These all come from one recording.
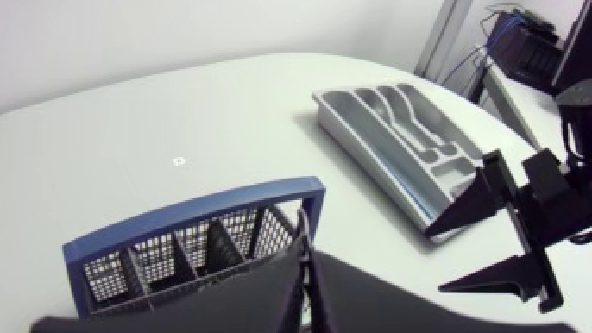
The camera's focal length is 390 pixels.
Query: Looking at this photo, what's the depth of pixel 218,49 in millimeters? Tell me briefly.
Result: Pixel 218,49 appears at a camera distance of 855 millimeters.
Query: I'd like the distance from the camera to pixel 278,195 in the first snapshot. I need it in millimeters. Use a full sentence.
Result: The camera is separated from pixel 278,195 in the first snapshot by 293 millimeters.
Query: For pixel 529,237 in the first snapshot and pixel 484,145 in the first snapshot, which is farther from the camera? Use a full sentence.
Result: When pixel 529,237 in the first snapshot and pixel 484,145 in the first snapshot are compared by camera distance, the farther is pixel 484,145 in the first snapshot.
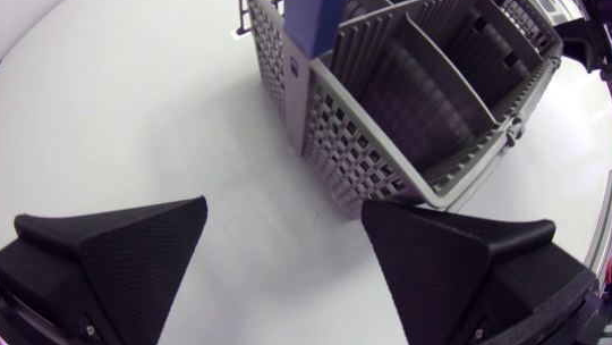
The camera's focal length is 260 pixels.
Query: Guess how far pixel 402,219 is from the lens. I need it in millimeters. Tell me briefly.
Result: Pixel 402,219 is at a depth of 81 millimeters.
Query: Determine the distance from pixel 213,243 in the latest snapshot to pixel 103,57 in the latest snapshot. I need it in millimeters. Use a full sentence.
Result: The Euclidean distance from pixel 213,243 in the latest snapshot to pixel 103,57 in the latest snapshot measures 253 millimeters.
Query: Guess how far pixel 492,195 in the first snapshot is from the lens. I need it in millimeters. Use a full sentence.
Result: Pixel 492,195 in the first snapshot has a depth from the camera of 317 millimeters.
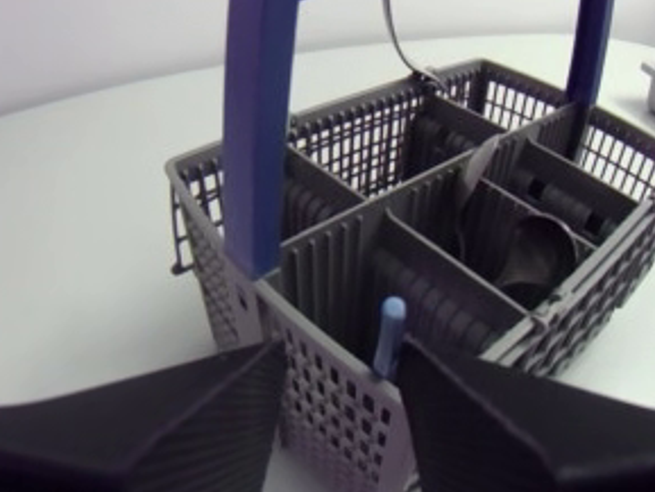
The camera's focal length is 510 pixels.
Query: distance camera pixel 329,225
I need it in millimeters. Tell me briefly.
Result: The distance between the lens and pixel 329,225 is 178 millimeters.
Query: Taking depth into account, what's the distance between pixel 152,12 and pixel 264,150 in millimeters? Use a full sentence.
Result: Taking depth into account, pixel 152,12 and pixel 264,150 are 512 millimeters apart.
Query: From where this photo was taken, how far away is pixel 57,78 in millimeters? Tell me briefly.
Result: The depth of pixel 57,78 is 536 millimeters.
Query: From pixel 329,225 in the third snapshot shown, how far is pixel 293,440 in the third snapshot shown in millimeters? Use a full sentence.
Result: The segment joining pixel 329,225 in the third snapshot shown and pixel 293,440 in the third snapshot shown has a length of 102 millimeters.
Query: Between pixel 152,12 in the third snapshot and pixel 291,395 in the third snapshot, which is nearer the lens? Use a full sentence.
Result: Of pixel 152,12 in the third snapshot and pixel 291,395 in the third snapshot, the one nearer the lens is pixel 291,395 in the third snapshot.
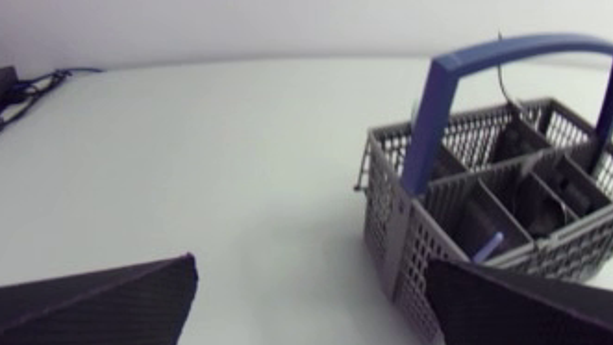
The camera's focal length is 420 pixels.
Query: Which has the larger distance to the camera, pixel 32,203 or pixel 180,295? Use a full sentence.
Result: Of pixel 32,203 and pixel 180,295, the one with the larger depth is pixel 32,203.
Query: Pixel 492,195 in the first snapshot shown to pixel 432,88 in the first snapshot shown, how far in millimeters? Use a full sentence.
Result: distance from pixel 492,195 in the first snapshot shown to pixel 432,88 in the first snapshot shown is roughly 770 millimeters
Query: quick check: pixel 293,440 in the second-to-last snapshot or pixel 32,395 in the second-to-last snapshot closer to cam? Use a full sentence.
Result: From the camera's viewpoint, the closer of pixel 293,440 in the second-to-last snapshot and pixel 32,395 in the second-to-last snapshot is pixel 293,440 in the second-to-last snapshot.
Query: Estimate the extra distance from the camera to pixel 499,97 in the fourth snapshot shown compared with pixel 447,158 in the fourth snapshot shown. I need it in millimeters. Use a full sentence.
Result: The depth offset of pixel 499,97 in the fourth snapshot shown relative to pixel 447,158 in the fourth snapshot shown is 297 millimeters.
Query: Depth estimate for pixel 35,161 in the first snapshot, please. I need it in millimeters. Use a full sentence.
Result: Pixel 35,161 in the first snapshot sits 517 millimeters from the camera.
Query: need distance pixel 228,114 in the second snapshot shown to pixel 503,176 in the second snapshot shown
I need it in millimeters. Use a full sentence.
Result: Pixel 228,114 in the second snapshot shown and pixel 503,176 in the second snapshot shown sit about 272 millimeters from each other.
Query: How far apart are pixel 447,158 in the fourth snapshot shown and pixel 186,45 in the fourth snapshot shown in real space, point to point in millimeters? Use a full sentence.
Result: From pixel 447,158 in the fourth snapshot shown to pixel 186,45 in the fourth snapshot shown it is 549 millimeters.
